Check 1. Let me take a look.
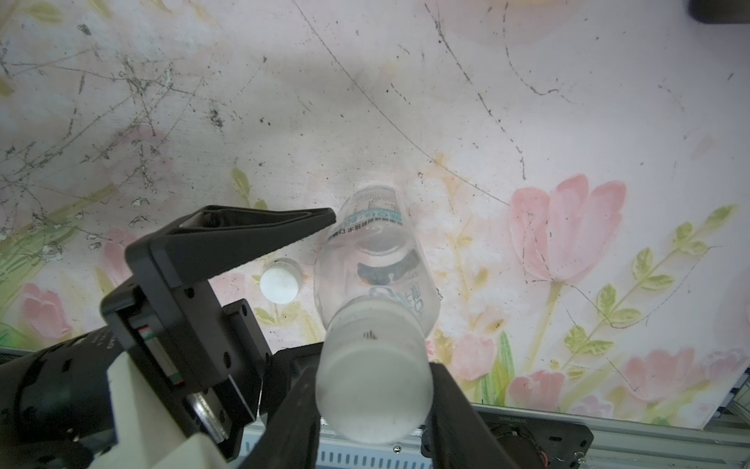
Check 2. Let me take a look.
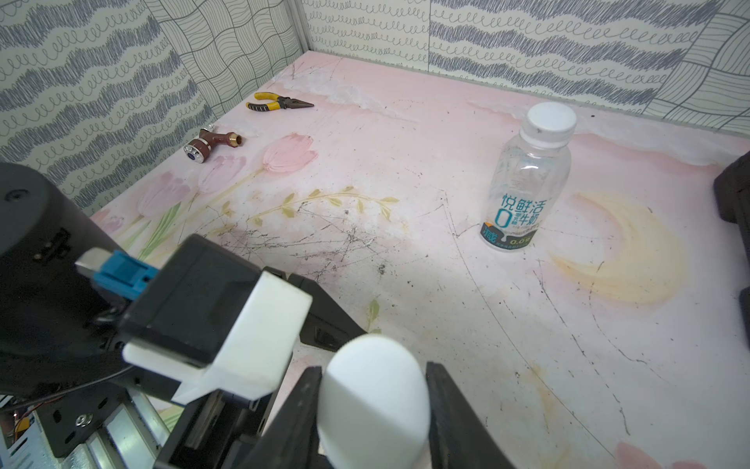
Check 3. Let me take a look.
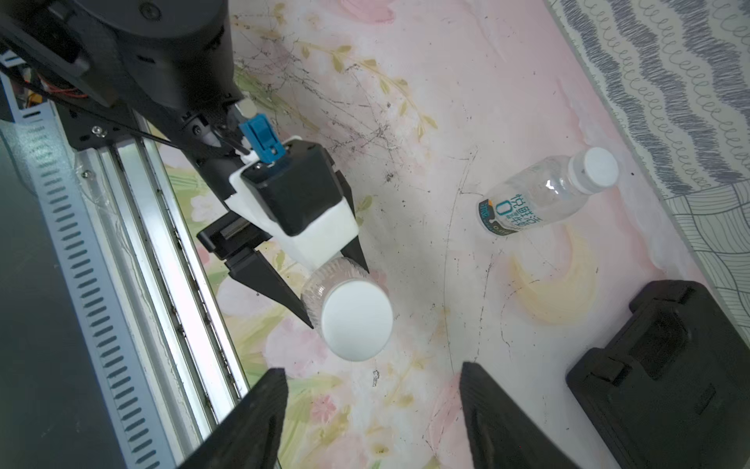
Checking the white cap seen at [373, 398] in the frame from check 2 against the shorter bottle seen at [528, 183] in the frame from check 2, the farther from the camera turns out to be the shorter bottle.
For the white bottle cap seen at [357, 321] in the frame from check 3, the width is 0.039 meters.
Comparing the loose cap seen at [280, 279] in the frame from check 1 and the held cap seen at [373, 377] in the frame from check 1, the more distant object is the loose cap.
